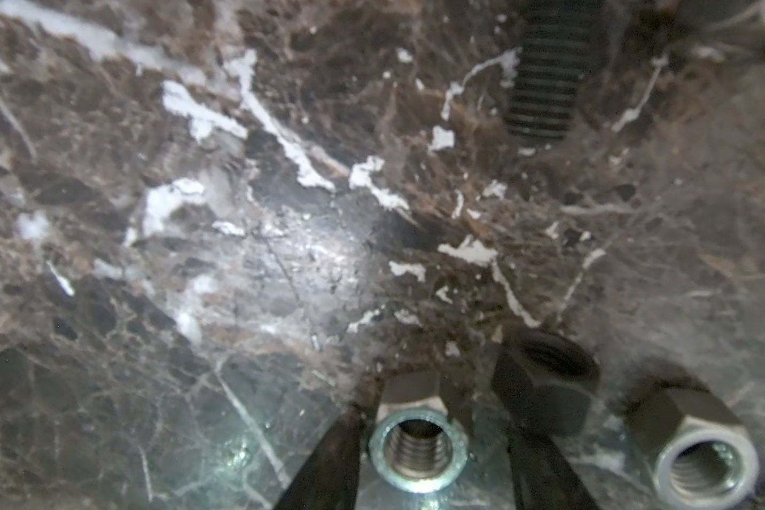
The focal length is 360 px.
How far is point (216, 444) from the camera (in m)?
0.10
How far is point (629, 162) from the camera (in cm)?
8.0
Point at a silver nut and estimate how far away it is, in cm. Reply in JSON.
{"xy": [690, 438], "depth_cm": 8.1}
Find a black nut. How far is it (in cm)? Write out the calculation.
Location: (544, 374)
Opposite edges: (495, 369), (592, 395)
Size in the image = √((592 − 495)² + (395 − 369)²) = 100 px
Real size ≈ 2.2 cm
Depth = focal length × real size ÷ size in the image = 360 × 2.2 ÷ 100 = 7.9 cm
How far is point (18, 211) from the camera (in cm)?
9.0
